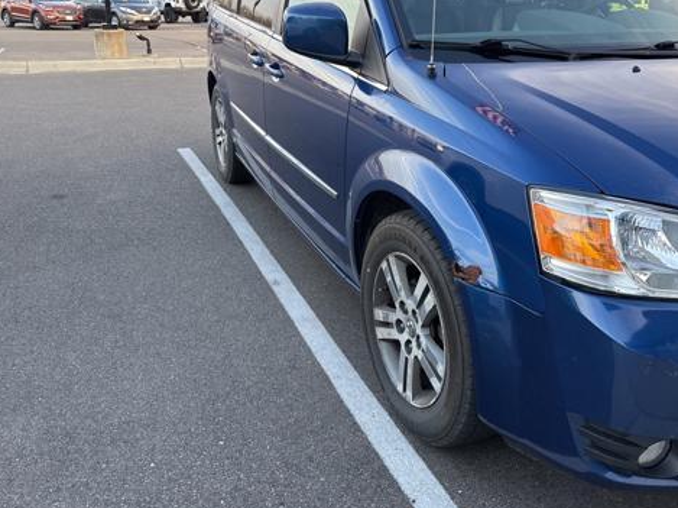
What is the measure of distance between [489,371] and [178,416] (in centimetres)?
130

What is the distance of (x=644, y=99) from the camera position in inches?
86.8

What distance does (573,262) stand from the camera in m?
1.83

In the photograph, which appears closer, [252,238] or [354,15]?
[354,15]

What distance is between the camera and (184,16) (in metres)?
34.1

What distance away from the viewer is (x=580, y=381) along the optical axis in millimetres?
1807

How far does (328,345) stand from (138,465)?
1108 mm

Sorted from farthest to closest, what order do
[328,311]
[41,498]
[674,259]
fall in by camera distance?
[328,311] → [41,498] → [674,259]

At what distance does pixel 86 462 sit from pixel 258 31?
2.64 m

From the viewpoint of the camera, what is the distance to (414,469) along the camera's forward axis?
8.14 feet

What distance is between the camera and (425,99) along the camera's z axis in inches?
92.4

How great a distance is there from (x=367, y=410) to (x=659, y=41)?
73.2 inches

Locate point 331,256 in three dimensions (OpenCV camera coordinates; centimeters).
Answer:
(-3, 1, 332)

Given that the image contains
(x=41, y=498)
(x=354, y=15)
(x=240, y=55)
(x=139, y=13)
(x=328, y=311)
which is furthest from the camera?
(x=139, y=13)

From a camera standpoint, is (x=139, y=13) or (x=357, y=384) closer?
(x=357, y=384)

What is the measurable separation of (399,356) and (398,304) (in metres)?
0.23

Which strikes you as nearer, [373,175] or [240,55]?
[373,175]

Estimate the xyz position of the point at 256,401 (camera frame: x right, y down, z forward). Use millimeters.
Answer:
(-329, 588, 2875)

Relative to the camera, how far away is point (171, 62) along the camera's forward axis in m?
13.9

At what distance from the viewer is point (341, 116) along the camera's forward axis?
2.89 metres

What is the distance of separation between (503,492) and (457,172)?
3.51 feet

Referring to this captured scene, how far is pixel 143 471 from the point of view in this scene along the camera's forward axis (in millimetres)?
2471

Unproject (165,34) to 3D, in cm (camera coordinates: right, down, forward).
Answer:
(-617, -782, 2506)
